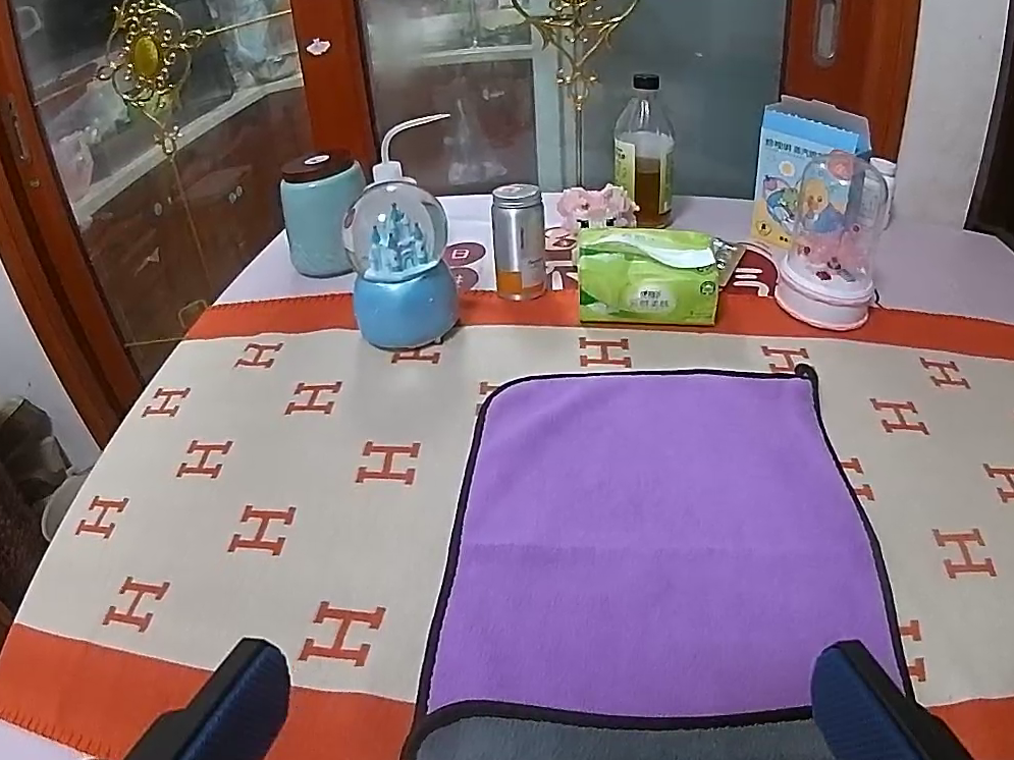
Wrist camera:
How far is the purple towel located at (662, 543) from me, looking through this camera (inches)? 16.1
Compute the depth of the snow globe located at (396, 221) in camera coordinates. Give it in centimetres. 52.3
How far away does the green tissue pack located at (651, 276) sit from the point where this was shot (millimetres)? 557
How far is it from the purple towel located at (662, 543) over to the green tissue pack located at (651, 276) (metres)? 0.272
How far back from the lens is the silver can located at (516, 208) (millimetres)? 574
